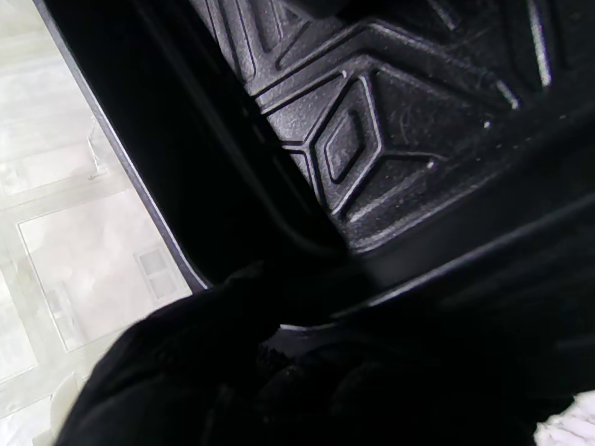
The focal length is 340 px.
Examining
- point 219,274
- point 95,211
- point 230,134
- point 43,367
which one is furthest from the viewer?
point 95,211

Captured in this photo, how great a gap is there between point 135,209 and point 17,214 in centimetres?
18.1

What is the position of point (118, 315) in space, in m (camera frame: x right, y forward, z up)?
(-0.288, 0.507, -0.149)

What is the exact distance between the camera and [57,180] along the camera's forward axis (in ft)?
1.742

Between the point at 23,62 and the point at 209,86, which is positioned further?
the point at 23,62

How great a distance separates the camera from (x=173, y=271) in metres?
0.557

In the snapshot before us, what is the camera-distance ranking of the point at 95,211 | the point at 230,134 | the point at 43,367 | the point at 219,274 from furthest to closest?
the point at 95,211 > the point at 43,367 > the point at 230,134 > the point at 219,274

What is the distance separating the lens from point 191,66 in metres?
0.201

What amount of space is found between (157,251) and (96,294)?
0.118 m

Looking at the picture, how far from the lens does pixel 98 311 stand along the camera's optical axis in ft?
1.630

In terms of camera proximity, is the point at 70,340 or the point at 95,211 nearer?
the point at 70,340

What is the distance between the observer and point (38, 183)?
1.698ft

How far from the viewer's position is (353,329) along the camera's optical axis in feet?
0.382

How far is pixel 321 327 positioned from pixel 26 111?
0.686 m

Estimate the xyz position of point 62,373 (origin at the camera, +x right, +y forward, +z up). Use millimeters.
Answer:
(-351, 457, -225)

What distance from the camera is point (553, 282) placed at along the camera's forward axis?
0.284ft

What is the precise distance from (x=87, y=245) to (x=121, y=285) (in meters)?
0.087

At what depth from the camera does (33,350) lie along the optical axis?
1.480 feet

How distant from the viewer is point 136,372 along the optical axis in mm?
72

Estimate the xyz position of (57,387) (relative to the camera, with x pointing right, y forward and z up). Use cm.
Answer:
(-35.5, 45.0, -24.4)

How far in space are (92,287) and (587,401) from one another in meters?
0.645

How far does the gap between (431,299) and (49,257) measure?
58.2 centimetres

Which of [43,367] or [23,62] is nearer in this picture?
[43,367]
